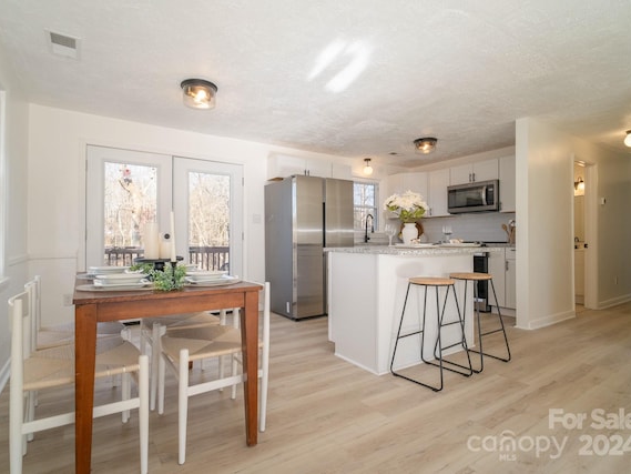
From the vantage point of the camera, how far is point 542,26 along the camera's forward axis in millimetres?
2104

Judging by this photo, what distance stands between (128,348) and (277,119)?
111 inches

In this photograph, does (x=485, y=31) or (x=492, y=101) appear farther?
(x=492, y=101)

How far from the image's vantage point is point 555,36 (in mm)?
2213

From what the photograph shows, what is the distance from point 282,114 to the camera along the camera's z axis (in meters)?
3.58

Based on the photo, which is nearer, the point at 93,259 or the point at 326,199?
the point at 93,259

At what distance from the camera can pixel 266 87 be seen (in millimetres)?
2925

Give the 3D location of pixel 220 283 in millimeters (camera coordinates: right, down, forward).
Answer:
(-479, 233, 1664)

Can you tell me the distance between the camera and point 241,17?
6.58 feet

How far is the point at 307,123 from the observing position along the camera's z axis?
3.86 meters

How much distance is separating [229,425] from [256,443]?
258mm

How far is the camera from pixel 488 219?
210 inches

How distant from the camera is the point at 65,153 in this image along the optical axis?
3.47 m

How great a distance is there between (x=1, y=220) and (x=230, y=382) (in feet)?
7.11

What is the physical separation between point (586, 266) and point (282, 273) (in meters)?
4.37

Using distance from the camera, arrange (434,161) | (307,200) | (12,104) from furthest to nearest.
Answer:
(434,161)
(307,200)
(12,104)

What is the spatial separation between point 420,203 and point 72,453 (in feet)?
9.50

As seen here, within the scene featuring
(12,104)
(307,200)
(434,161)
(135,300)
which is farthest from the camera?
(434,161)

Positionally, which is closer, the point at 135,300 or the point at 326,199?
the point at 135,300

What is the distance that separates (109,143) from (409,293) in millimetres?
3532

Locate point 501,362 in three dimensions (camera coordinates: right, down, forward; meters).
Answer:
(1.54, 1.03, 2.79)

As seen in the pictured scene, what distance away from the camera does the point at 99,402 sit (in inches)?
81.4

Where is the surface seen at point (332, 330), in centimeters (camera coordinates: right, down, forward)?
(15, 85, 305)
